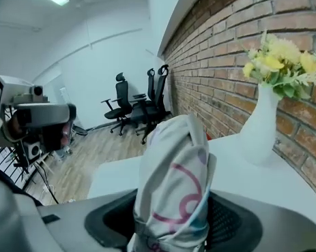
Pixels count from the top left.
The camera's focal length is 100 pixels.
Question: How far is pixel x=95, y=130 from where the picture was taken? In m, please. Reply in plain English.
Answer: Depth: 2.61 m.

Question: Give me the range from the camera to the umbrella near x=173, y=185. In m, please. Reply in plain English.
Answer: Depth: 0.08 m.

Question: If you measured from the camera, would pixel x=183, y=208 or pixel x=115, y=84 be closer? Reply in plain English.
Answer: I'd say pixel x=183, y=208.

Question: Distance of the umbrella near x=173, y=185 relative to pixel x=183, y=208? In m, please. Reply in plain English.
Answer: Close to 0.02 m.

Question: Camera-to-pixel x=125, y=207 range? In m, please. Reply in plain English.
Answer: About 0.07 m.

Question: Less than 1.1 m between the lens and pixel x=102, y=121? Return a boolean.
Answer: false

Question: From the camera's viewpoint, is pixel x=135, y=163 closer in than pixel x=134, y=84? Return a boolean.
Answer: true

Question: Tell me how far it is between pixel x=135, y=163 and pixel x=125, y=207. In m, please. Reply in plain English.
Answer: Estimated: 0.25 m.

